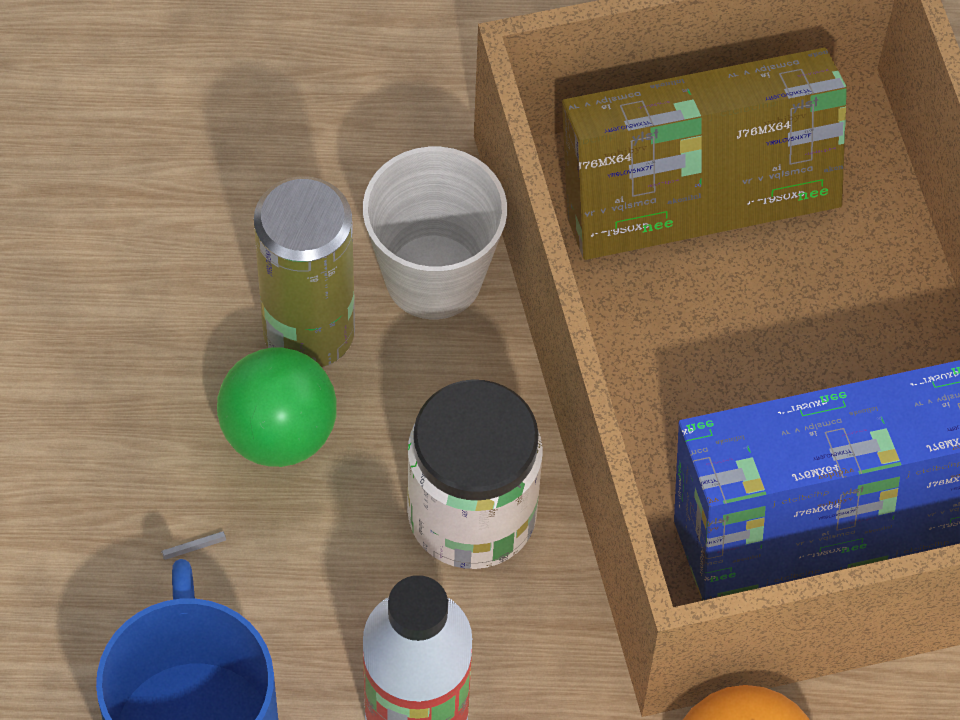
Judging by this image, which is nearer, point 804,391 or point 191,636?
point 191,636

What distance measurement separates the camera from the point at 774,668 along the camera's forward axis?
1.674 meters

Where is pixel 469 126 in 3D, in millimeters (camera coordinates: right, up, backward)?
(-6, 140, -1862)

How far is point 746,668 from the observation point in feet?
5.456

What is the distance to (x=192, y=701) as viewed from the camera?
1684 mm

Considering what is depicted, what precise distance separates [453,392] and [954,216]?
32.9cm

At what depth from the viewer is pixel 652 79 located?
6.006 ft

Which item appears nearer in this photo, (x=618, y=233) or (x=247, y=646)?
(x=247, y=646)

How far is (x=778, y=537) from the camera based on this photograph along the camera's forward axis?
65.81 inches

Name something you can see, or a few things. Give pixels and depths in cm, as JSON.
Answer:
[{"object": "ball", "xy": [276, 407], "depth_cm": 170.1}]

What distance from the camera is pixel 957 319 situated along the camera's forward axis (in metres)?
1.805

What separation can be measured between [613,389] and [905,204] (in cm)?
21.5

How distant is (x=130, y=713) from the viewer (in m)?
1.680

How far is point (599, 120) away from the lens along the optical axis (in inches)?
68.97

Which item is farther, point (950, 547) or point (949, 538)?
point (949, 538)

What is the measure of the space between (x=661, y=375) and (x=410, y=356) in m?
0.144

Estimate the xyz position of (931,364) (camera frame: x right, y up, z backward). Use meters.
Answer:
(0.260, -0.003, -1.791)

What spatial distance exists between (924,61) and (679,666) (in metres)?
0.394
